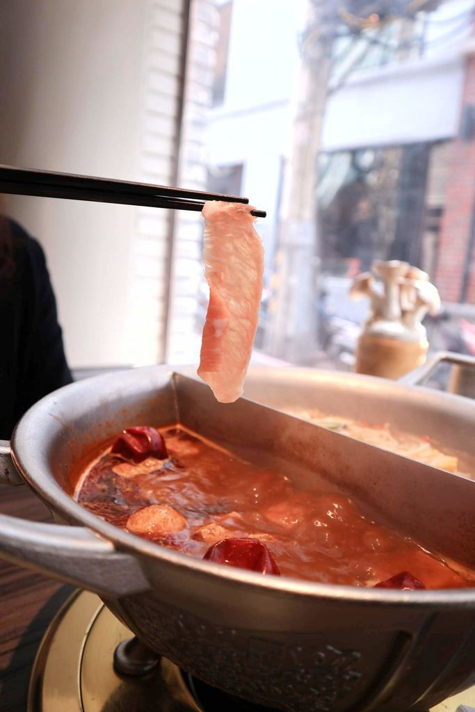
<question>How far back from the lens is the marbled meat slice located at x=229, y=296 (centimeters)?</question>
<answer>about 48cm</answer>
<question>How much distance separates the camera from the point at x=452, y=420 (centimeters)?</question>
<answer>about 59cm</answer>
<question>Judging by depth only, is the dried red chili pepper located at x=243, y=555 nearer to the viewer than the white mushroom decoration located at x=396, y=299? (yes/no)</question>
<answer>yes</answer>
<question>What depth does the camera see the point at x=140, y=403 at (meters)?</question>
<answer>about 0.57m</answer>
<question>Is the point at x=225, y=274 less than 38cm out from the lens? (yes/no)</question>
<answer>no</answer>
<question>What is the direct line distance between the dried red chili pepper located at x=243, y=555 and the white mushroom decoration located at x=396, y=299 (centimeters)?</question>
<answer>about 60cm</answer>
